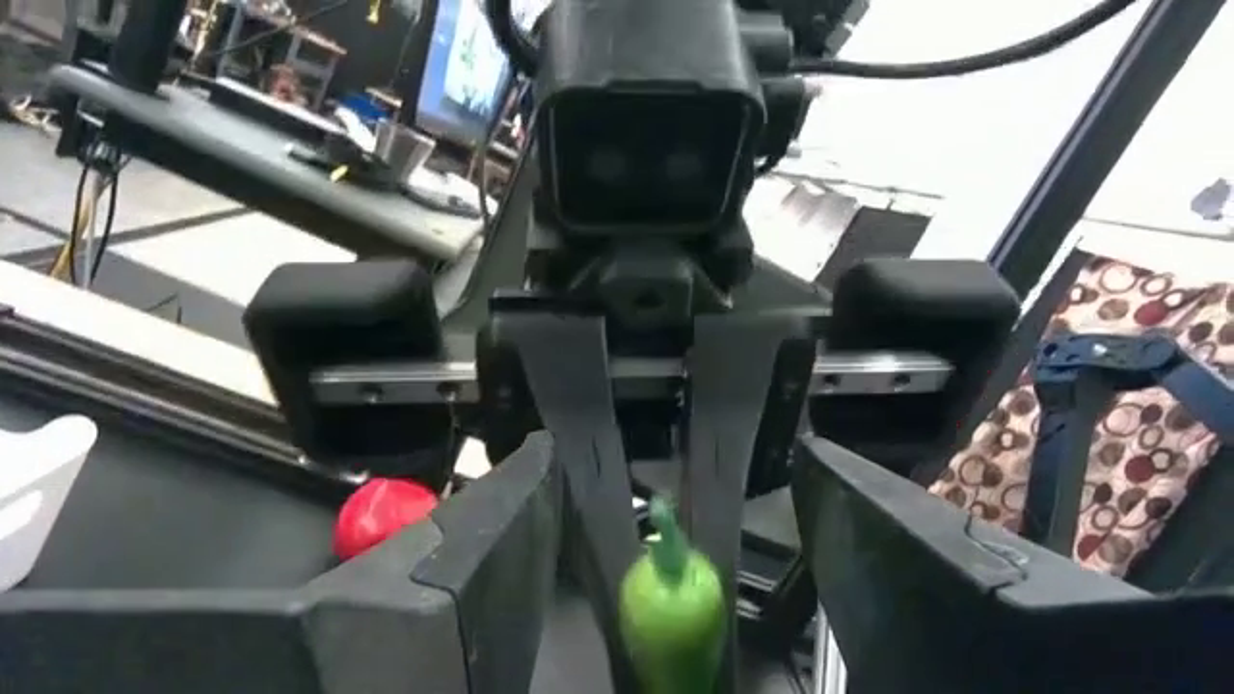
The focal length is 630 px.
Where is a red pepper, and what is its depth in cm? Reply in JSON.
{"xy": [388, 504], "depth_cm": 40.6}
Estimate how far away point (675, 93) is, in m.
0.128
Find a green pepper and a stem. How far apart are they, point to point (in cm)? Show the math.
Green pepper: at (675, 619), depth ≈ 9.4 cm
Stem: at (670, 550), depth ≈ 9.6 cm
Difference across the image ≈ 1.0 cm
Depth difference = 9.6 - 9.4 = 0.2 cm
Straight-line distance = √(difference across the image² + depth difference²) = √(1.0² + 0.2²) = 1.0 cm
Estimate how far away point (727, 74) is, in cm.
12.9
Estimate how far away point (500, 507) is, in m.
0.077
